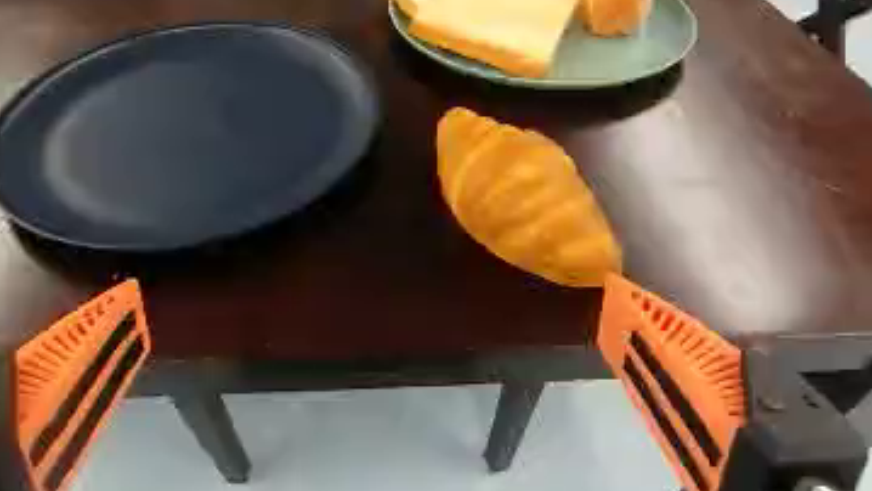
distance from the croissant at pixel <513, 190> to the green plate at pixel <589, 59> is roughly 22 cm
The real width of the croissant at pixel <513, 190> is roughly 7 cm.
Physically, the croissant at pixel <513, 190> is about 11 cm in length.
The nearer to the camera, of the croissant at pixel <513, 190> and the green plate at pixel <589, 59>, is the croissant.
